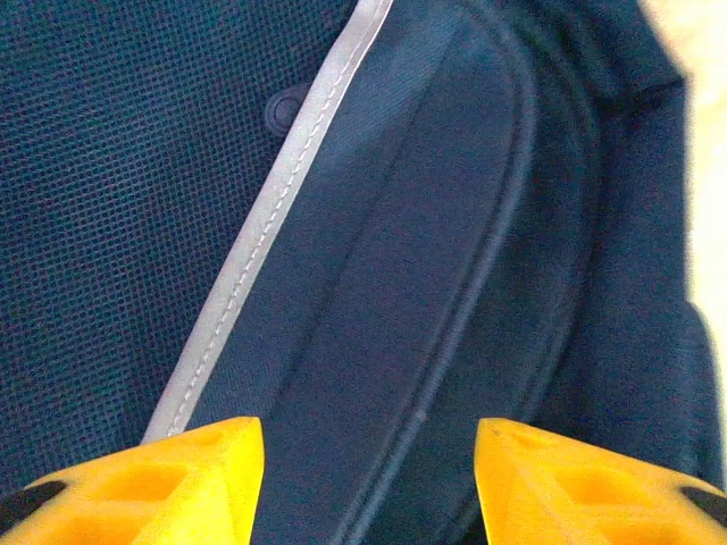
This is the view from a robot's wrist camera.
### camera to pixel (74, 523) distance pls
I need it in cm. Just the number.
5.8

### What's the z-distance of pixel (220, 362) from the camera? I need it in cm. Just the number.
11.9

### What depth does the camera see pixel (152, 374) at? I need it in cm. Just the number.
11.9

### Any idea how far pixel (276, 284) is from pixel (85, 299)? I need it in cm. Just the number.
5.1

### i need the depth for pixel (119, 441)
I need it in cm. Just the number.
11.7

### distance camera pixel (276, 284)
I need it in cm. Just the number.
12.1

